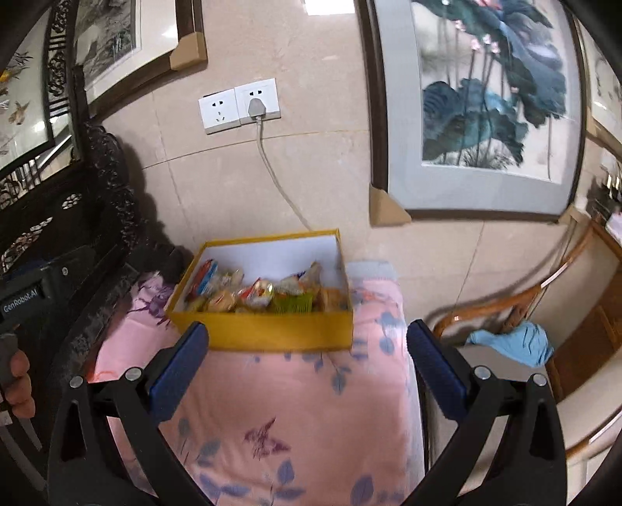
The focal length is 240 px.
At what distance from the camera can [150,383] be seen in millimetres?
62

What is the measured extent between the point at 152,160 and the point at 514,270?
1.136 metres

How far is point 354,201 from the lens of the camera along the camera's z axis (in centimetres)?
51.9

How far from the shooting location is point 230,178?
507 mm

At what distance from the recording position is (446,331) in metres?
0.783

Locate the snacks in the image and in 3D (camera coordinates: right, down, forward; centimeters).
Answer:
(257, 294), at (-10.0, 7.8, 45.5)

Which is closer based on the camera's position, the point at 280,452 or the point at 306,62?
the point at 280,452

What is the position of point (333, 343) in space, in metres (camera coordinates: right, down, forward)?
(0.042, 0.154, 0.391)

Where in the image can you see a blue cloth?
(513, 341)

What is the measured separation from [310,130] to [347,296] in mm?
325

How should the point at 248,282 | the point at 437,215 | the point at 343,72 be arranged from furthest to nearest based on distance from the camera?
the point at 248,282, the point at 437,215, the point at 343,72

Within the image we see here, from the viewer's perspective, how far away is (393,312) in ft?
1.480

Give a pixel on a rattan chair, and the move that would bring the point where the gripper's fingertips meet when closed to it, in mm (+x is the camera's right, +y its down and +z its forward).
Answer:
[481,312], offset (499, 131, 418)

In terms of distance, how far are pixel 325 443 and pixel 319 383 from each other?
108mm

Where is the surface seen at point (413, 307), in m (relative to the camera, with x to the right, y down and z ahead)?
(0.340, 0.173, 0.712)

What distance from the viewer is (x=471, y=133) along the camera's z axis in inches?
14.17

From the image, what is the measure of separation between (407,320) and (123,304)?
0.929 metres

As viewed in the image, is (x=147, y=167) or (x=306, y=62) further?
(x=147, y=167)

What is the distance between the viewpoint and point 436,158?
15.96 inches

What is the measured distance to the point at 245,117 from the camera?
416 mm
